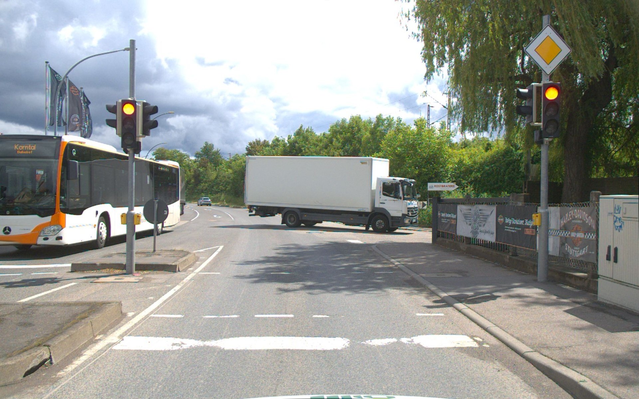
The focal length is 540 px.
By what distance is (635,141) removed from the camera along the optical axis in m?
21.9

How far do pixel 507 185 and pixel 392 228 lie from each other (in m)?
12.0

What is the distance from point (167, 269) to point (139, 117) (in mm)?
2863

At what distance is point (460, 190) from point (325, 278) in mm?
28106

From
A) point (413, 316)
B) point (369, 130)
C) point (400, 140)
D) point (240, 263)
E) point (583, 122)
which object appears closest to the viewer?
point (413, 316)

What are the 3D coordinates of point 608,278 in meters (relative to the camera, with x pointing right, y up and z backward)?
(3.77, -1.05, -7.16)

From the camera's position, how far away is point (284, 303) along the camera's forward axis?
768 cm

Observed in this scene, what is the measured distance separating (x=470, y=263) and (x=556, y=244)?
2.53m

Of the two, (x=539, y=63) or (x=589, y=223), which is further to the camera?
(x=539, y=63)

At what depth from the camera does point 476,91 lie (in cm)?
1686

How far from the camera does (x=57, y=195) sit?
1413 cm

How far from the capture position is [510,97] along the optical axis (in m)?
17.8

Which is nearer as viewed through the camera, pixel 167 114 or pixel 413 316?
pixel 413 316

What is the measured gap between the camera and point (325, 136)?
5089 cm

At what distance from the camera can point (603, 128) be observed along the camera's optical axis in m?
20.4

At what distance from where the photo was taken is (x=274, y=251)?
14987 millimetres

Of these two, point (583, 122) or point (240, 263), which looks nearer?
point (240, 263)

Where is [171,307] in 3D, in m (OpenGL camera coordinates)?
(-2.08, -1.44, -7.30)

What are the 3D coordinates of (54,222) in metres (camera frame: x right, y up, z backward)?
(-6.60, -0.62, -13.10)

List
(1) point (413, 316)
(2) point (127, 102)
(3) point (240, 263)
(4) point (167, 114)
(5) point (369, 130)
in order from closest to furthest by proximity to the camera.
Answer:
(1) point (413, 316)
(2) point (127, 102)
(3) point (240, 263)
(5) point (369, 130)
(4) point (167, 114)

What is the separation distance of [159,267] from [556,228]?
24.2 ft

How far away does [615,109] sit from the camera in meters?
20.6

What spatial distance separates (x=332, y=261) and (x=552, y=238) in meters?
5.01
